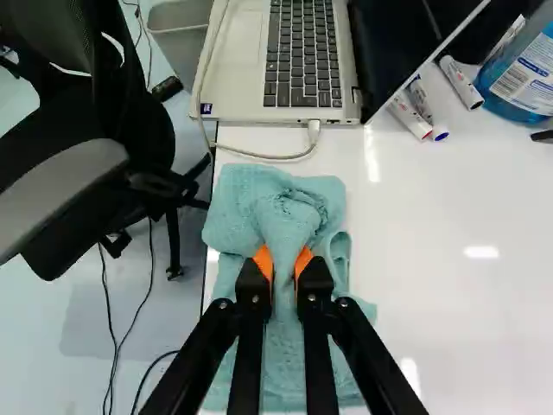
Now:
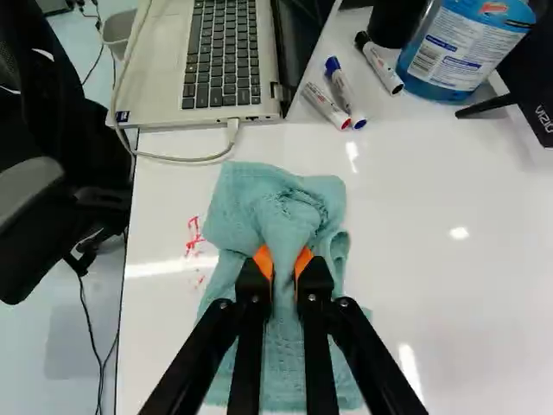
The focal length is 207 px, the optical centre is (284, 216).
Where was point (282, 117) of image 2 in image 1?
[362, 122]
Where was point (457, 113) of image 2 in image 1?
[533, 136]
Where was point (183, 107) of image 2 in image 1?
[265, 104]
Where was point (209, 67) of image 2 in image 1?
[289, 66]
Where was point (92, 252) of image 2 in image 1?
[128, 236]
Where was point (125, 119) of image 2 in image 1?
[208, 112]
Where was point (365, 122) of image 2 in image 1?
[446, 135]
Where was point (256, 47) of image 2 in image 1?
[335, 50]
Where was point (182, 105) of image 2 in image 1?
[264, 103]
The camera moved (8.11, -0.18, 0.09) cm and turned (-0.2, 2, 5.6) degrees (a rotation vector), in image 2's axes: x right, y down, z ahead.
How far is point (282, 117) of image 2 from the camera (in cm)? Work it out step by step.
Match in image 1: (362, 122)
Lens distortion: small
With the camera's turn undone = (362, 122) rotated by (0.2, -2, -5.6) degrees = (345, 115)
Disparity in x = 345 - 282 = 63 px
Pixels from centre = 345 - 284 = 61 px
Depth = (focal length * move right - pixels from centre * move ahead) / disparity = (207 * 8.11 - 61 * 0.09) / 63 = (1678.77 - 5.49) / 63 = 1673.28 / 63 = 26.6 cm
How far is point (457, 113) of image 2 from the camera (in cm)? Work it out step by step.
Match in image 1: (533, 136)
Lens distortion: too large to triangulate
Depth by eye ≈ 27.5 cm
